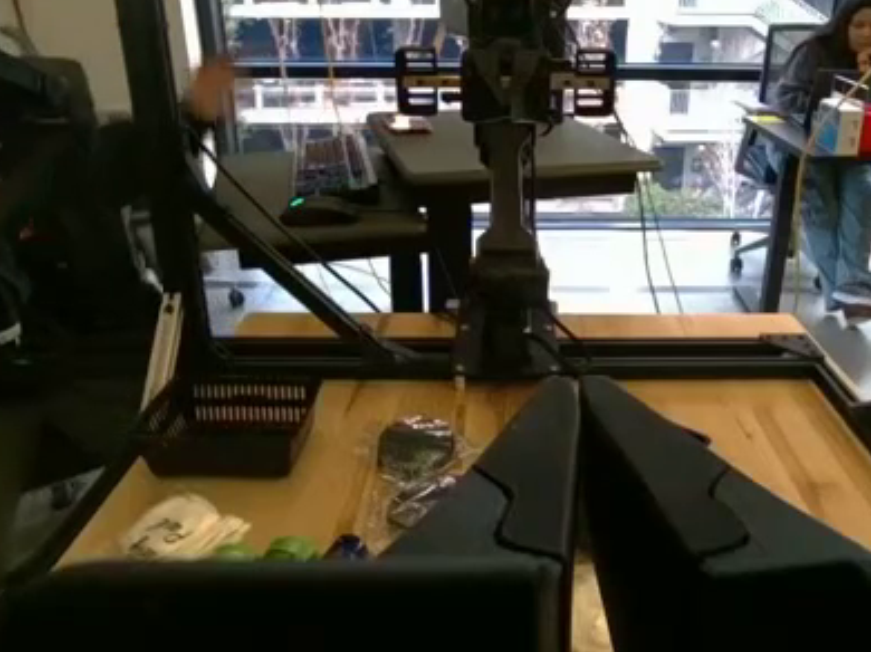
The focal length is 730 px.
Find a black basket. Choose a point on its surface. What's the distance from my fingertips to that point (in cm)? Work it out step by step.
Where the fingertips would meet: pixel (587, 400), depth ≈ 10.9 cm
Black basket: pixel (231, 445), depth ≈ 64.9 cm
Forward = object depth - fingertip depth = 64.9 - 10.9 = 54.0 cm
Right of the fingertips ≈ -26.7 cm
Down from the fingertips ≈ 13.3 cm
Straight-line distance = sqrt(forward^2 + right^2 + down^2) = sqrt(54.0^2 + (-26.7)^2 + 13.3^2) = 61.7 cm
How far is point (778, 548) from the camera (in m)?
0.058
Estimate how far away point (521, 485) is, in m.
0.070
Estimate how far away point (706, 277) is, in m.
3.231
